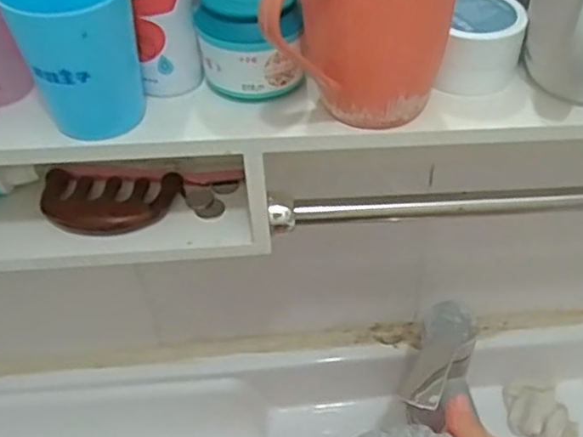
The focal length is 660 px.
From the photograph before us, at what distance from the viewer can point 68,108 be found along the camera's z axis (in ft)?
1.22

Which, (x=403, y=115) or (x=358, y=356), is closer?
(x=403, y=115)

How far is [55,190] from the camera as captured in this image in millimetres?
481

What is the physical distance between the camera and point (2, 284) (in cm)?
75.2

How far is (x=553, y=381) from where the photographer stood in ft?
2.24

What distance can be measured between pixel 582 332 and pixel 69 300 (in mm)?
576

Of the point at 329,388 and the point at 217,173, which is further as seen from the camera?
the point at 329,388

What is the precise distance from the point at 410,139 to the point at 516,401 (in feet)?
1.32

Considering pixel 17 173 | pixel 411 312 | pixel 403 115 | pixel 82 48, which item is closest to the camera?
pixel 82 48

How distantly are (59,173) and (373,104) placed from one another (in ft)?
0.79

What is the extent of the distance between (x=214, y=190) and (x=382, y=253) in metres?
0.19

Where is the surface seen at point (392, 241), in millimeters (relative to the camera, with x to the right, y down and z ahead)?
(93, 21, 600)

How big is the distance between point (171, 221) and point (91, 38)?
0.500ft

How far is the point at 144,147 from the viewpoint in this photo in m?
0.39

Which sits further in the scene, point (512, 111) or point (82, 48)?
point (512, 111)

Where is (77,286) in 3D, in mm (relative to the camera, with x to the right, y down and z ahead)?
(-246, 80, 802)

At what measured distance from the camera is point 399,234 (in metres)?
0.59

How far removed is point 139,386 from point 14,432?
0.397 feet

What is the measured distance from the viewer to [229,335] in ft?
2.19

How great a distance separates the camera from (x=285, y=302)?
65.4 cm

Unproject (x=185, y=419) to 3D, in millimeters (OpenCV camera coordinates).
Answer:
(-105, 202, 676)

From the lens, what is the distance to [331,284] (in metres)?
0.64

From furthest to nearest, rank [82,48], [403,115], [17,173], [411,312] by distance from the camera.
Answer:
[411,312] → [17,173] → [403,115] → [82,48]
